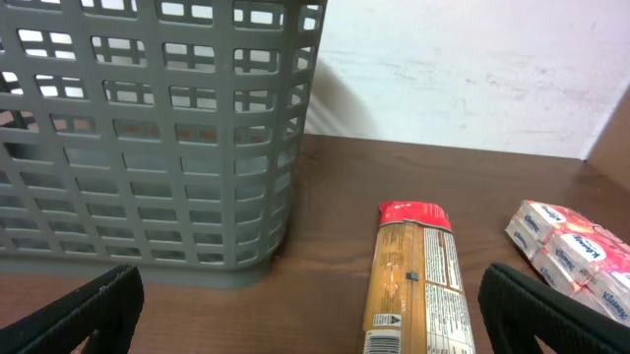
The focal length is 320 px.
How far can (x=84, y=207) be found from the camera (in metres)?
0.23

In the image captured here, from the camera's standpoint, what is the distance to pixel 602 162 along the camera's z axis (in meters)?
0.60

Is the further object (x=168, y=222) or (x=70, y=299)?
(x=168, y=222)

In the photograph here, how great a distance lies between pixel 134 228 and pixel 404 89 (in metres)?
0.49

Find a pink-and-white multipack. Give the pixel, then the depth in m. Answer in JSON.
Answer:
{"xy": [570, 250], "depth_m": 0.305}

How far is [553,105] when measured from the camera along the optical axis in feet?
1.92

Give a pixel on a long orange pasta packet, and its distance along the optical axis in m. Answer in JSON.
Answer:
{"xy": [418, 280], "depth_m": 0.279}

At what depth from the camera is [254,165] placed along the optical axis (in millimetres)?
222

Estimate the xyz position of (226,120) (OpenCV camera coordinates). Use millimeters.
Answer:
(-49, -32, 183)

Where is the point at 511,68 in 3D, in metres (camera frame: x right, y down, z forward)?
(0.347, -0.187, 0.552)

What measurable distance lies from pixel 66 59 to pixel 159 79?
4.7 centimetres

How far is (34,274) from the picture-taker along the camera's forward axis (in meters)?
0.28

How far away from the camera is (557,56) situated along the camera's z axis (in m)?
0.54

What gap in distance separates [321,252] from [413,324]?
5.10 inches

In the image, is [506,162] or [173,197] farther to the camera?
[506,162]

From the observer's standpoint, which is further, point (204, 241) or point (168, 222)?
point (204, 241)

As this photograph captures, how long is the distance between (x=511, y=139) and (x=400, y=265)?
0.47 metres

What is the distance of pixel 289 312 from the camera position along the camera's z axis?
0.921ft

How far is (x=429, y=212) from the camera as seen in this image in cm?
35.9
